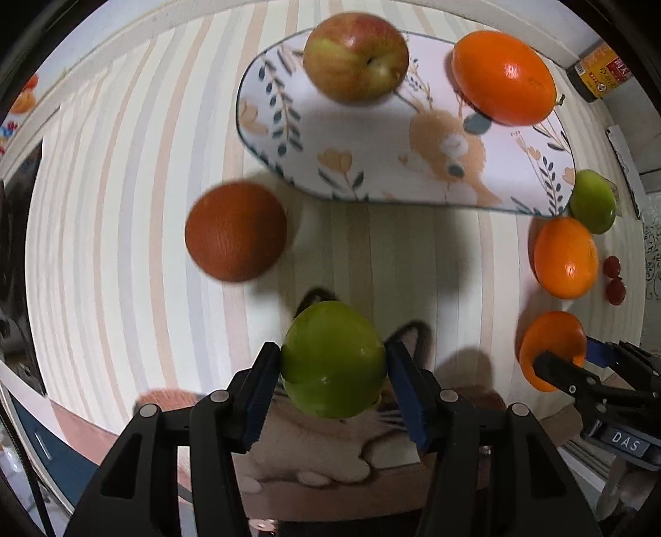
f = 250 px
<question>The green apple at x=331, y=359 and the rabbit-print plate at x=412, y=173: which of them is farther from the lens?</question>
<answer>rabbit-print plate</answer>
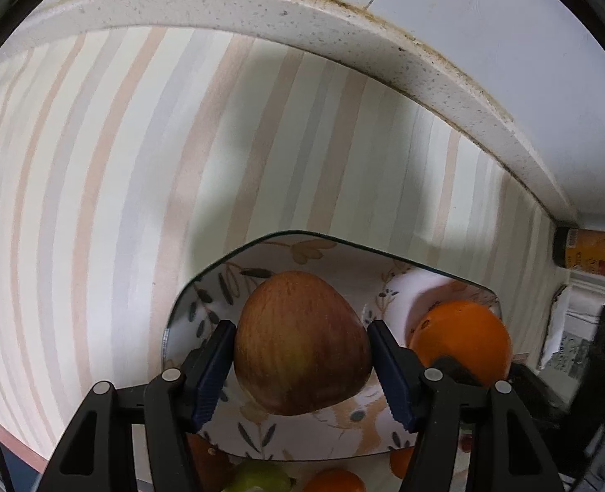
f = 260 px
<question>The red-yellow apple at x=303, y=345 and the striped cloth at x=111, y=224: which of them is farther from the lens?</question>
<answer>striped cloth</answer>
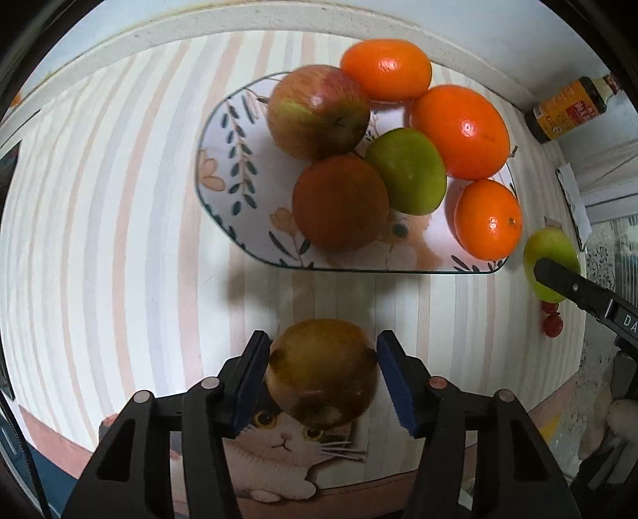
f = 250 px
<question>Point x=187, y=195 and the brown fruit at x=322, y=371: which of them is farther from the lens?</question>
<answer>point x=187, y=195</answer>
